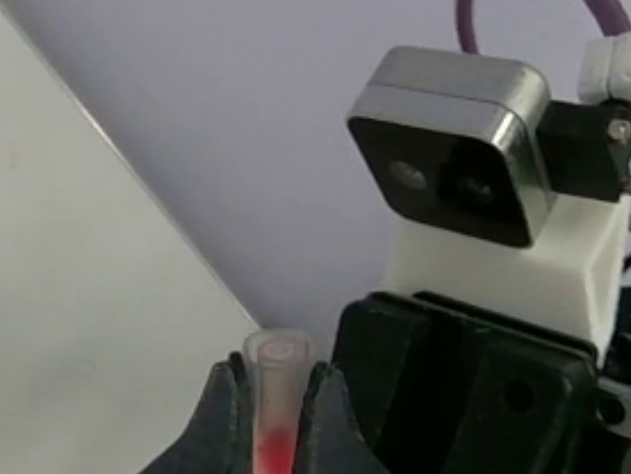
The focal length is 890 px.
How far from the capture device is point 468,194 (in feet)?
0.67

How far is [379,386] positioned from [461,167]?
5.3 centimetres

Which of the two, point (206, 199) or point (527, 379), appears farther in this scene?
point (206, 199)

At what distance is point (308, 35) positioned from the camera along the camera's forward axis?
0.75 m

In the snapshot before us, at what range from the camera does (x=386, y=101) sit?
0.20 metres

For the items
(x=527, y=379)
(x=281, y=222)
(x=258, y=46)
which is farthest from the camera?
(x=281, y=222)

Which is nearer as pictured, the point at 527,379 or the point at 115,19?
the point at 527,379

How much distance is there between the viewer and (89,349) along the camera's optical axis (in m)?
0.60

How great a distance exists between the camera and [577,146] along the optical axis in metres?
0.19

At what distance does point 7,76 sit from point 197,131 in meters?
0.17

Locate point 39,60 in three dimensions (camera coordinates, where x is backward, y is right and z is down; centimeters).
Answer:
(-74.4, -22.7, -14.5)

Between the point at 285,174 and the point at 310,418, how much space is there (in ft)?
2.27

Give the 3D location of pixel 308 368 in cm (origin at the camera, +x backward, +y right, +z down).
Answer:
(-14.1, -0.1, 2.1)

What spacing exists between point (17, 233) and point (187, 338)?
0.534 feet

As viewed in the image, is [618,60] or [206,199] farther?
[206,199]

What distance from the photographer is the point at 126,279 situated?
683 millimetres

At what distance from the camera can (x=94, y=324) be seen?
62.3 cm

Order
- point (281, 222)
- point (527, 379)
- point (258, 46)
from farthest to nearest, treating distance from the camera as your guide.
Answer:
1. point (281, 222)
2. point (258, 46)
3. point (527, 379)

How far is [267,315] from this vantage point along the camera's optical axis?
33.75 inches

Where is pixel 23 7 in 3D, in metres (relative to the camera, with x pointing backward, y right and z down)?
(-0.796, -0.257, -0.201)

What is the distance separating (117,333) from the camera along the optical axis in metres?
0.64

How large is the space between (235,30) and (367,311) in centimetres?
59.3
